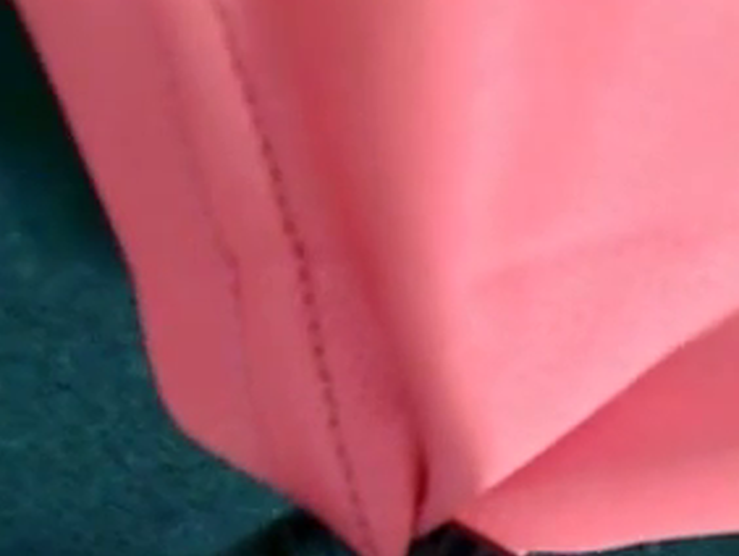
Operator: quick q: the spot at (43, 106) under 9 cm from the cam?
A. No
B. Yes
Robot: A. No
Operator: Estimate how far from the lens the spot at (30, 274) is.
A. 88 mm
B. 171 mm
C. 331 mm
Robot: B. 171 mm
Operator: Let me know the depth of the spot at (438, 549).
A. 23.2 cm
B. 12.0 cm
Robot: B. 12.0 cm
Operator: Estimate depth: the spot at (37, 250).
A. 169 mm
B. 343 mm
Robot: A. 169 mm
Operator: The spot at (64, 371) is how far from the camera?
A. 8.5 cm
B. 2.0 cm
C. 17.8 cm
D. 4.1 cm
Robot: C. 17.8 cm
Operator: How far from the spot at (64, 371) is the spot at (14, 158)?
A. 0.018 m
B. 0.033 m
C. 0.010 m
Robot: B. 0.033 m
